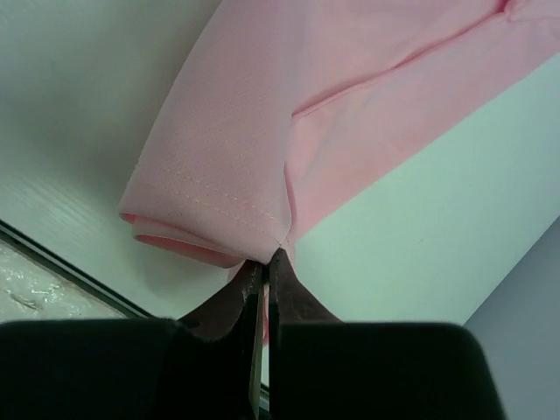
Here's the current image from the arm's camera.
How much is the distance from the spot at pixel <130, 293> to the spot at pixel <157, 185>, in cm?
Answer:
~11.9 cm.
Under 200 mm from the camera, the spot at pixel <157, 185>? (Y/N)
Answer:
Y.
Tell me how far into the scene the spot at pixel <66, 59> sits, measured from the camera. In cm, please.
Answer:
~16.4 cm.
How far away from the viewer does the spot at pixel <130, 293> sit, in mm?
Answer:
~230 mm.
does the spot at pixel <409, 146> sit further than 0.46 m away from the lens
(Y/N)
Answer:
N.
